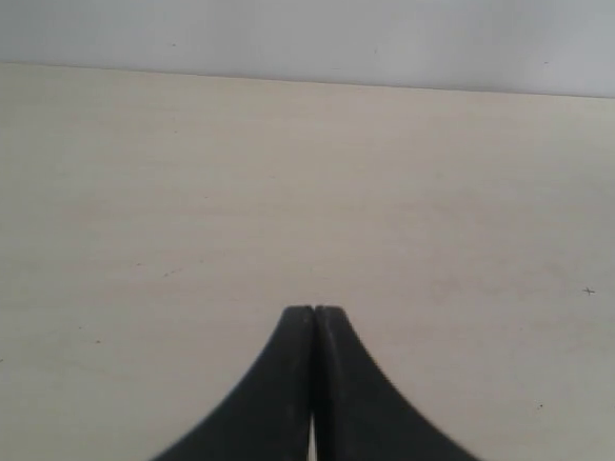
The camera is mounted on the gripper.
What's the z-distance of the spot at pixel (509,16) from the camera?

about 63.5cm

Camera distance of the spot at pixel (491,444)?

about 29.4cm

Now find how far the spot at pixel (50,236) is from the spot at pixel (491,444).

about 32.6cm

From the camera, how far is the spot at pixel (294,116)?

about 58.1cm

The spot at pixel (394,34) vs the spot at pixel (50,236), which is nearer the lens?

the spot at pixel (50,236)

